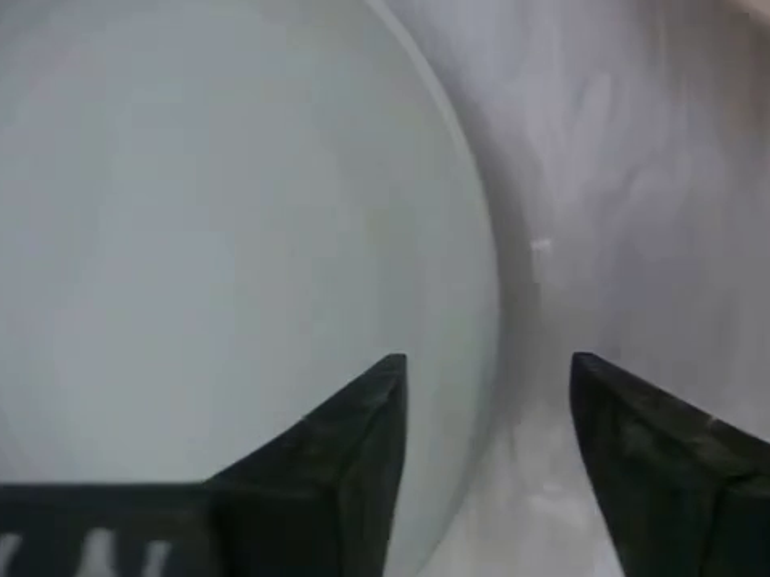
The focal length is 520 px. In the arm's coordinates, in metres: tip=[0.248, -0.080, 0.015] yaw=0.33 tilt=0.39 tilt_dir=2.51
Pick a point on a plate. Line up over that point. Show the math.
Plate: pixel (209, 224)
Spot straight below the gripper: (507, 365)
Gap right in the picture ≈ -0.086 m
Gap up in the picture ≈ 0.039 m
Picture right, in the arm's axes = (cos(yaw), sin(yaw)) = (cos(0.33), sin(0.33)) = (0.946, 0.324)
Picture up, in the arm's axes = (-sin(yaw), cos(yaw)) = (-0.324, 0.946)
Move = gap right × picture right + gap up × picture up = -0.086 × (0.946, 0.324) + 0.039 × (-0.324, 0.946) = (-0.094, 0.009) m
New position = tip + move = (0.248, -0.080) + (-0.094, 0.009) = (0.154, -0.071) m
Distance to move = √((-0.094)² + 0.009²) = 0.094 m
Already lined up (within 0.02 m)? 0.094 ≥ 0.02, so no
